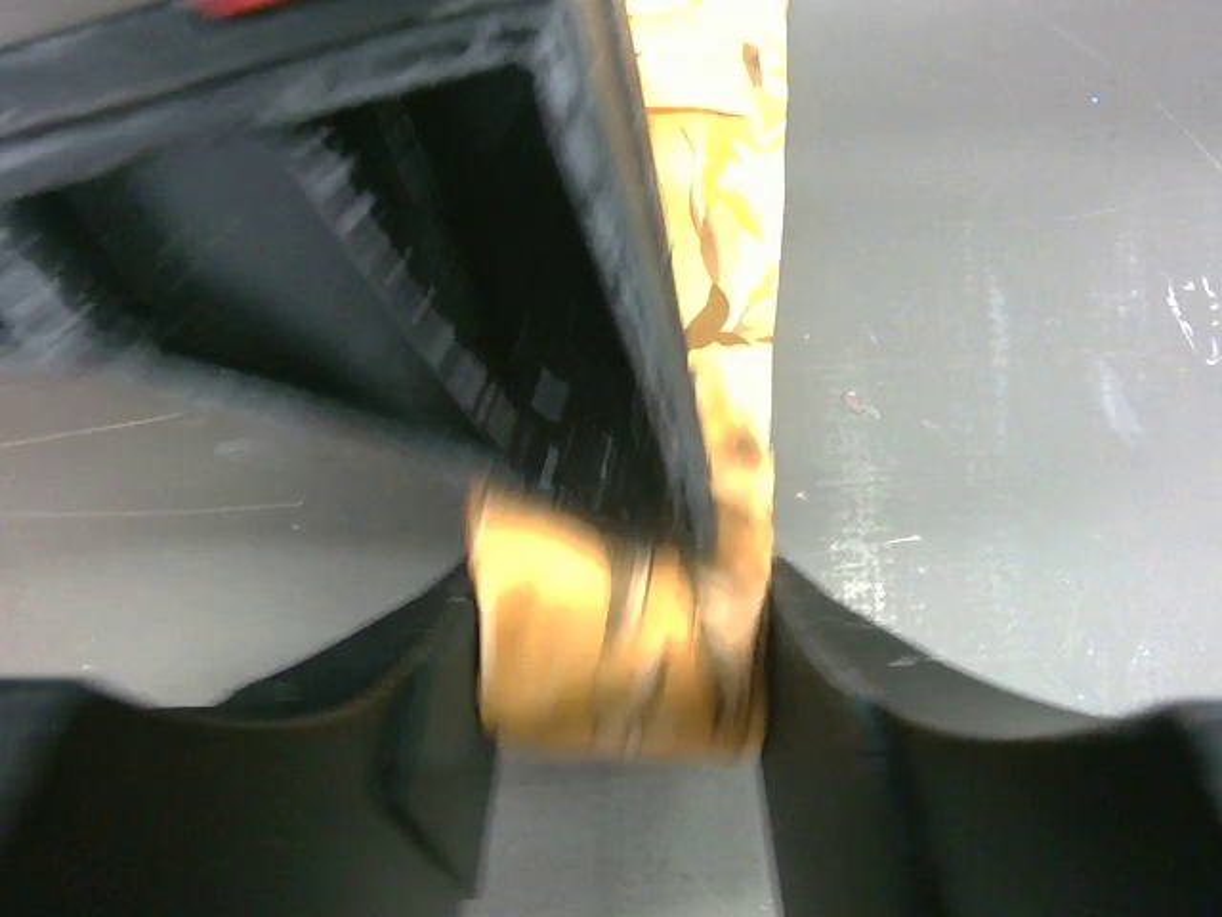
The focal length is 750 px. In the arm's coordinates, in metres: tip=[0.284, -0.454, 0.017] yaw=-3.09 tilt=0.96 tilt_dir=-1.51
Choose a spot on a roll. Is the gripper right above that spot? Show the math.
Roll: pixel (611, 640)
Spot straight below the gripper: (625, 555)
Gap right in the image ≈ -0.001 m
Gap up in the image ≈ -0.011 m
Image right, in the arm's axes = (cos(yaw), sin(yaw)) = (cos(-3.09), sin(-3.09)) = (-0.999, -0.052)
Image up, in the arm's axes = (-sin(yaw), cos(yaw)) = (0.052, -0.999)
Move = gap right × image right + gap up × image up = -0.001 × (-0.999, -0.052) + (-0.011) × (0.052, -0.999) = (0.000, 0.011) m
New position = tip + move = (0.284, -0.454) + (0.000, 0.011) = (0.284, -0.443) m
Length of the move = √(0.000² + 0.011²) = 0.011 m
Lined up (within 0.02 m)? 0.011 < 0.02, so yes
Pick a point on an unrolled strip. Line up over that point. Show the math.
Unrolled strip: pixel (736, 191)
Spot straight below the gripper: (625, 555)
Gap right in the image ≈ 0.021 m
Gap up in the image ≈ 0.067 m
Image right, in the arm's axes = (cos(yaw), sin(yaw)) = (cos(-3.09), sin(-3.09)) = (-0.999, -0.052)
Image up, in the arm's axes = (-sin(yaw), cos(yaw)) = (0.052, -0.999)
Move = gap right × image right + gap up × image up = 0.021 × (-0.999, -0.052) + 0.067 × (0.052, -0.999) = (-0.017, -0.068) m
New position = tip + move = (0.284, -0.454) + (-0.017, -0.068) = (0.267, -0.522) m
Length of the move = √((-0.017)² + (-0.068)²) = 0.070 m
Lined up before the move (within 0.02 m)? 0.070 ≥ 0.02, so no
